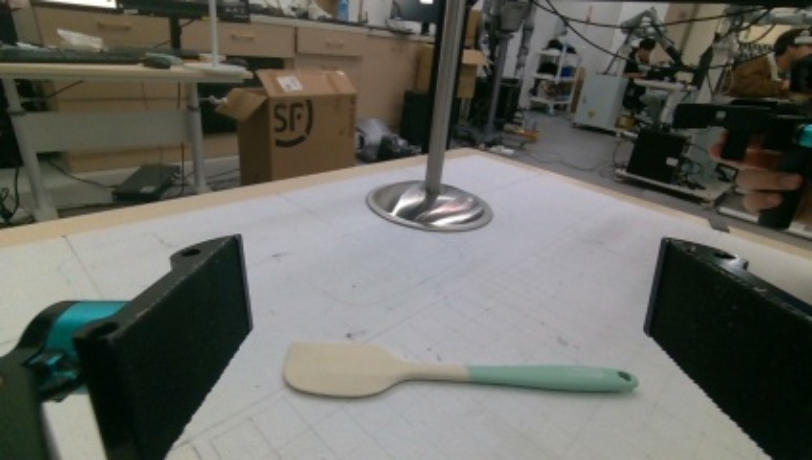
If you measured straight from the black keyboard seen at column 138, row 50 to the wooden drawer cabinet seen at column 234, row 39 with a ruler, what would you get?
99.6 cm
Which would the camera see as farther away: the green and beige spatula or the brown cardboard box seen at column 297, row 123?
the brown cardboard box
